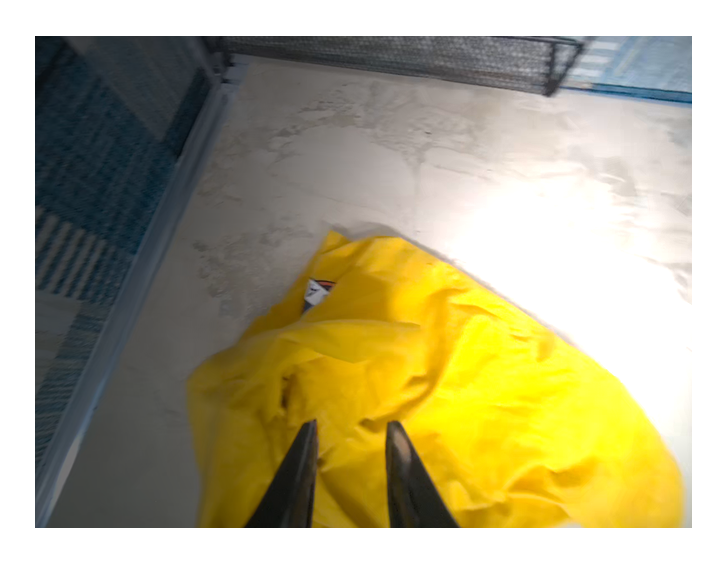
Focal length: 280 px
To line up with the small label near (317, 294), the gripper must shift left.
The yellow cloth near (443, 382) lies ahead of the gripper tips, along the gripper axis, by 9.7 centimetres.
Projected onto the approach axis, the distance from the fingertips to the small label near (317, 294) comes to 16.4 centimetres.
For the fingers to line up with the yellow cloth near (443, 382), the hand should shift 7.2 centimetres right.
